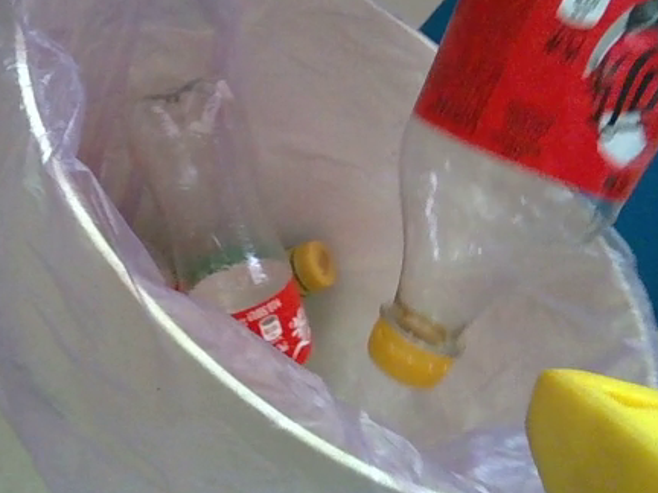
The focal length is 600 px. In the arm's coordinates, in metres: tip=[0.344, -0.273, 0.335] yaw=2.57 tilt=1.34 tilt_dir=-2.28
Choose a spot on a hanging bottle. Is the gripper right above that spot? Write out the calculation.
Hanging bottle: pixel (559, 75)
Spot straight below the gripper: below the image
Error right in the image ≈ 0.073 m
Error up in the image ≈ 0.093 m
Image right, in the arm's axes = (cos(yaw), sin(yaw)) = (cos(2.57), sin(2.57)) = (-0.841, 0.541)
Image up, in the arm's axes = (-sin(yaw), cos(yaw)) = (-0.541, -0.841)
Move = error right × image right + error up × image up = 0.073 × (-0.841, 0.541) + 0.093 × (-0.541, -0.841) = (-0.112, -0.039) m
New position = tip + move = (0.344, -0.273) + (-0.112, -0.039) = (0.232, -0.312) m
Length of the move = √((-0.112)² + (-0.039)²) = 0.119 m
Lined up (within 0.02 m)? 0.119 ≥ 0.02, so no
